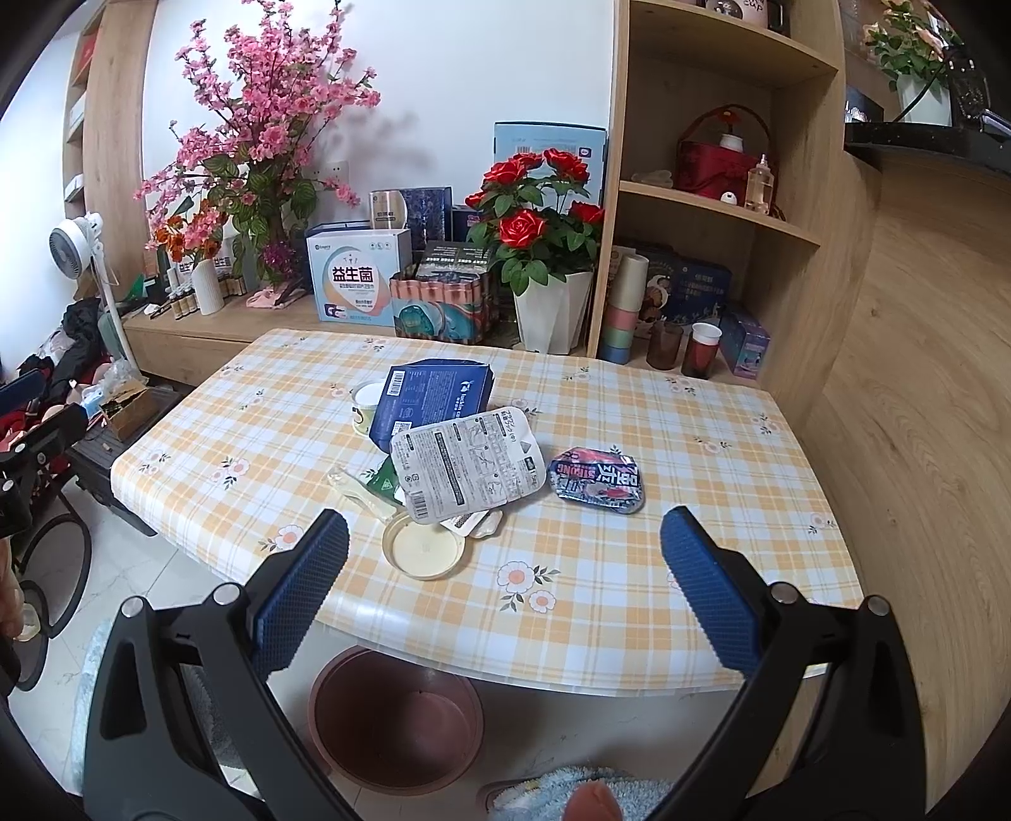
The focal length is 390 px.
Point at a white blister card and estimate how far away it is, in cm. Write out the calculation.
Pixel: (475, 463)
Edge pixels: (458, 419), (480, 510)
Span in pixels = √((480 − 458)² + (510 − 419)²) = 94 px
Physical span ≈ 10.6 cm
Distance = focal length × physical span / span in pixels = 390 × 10.6 / 94 = 44.0 cm
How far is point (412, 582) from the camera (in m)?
0.37
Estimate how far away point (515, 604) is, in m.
0.35
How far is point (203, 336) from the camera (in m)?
0.96
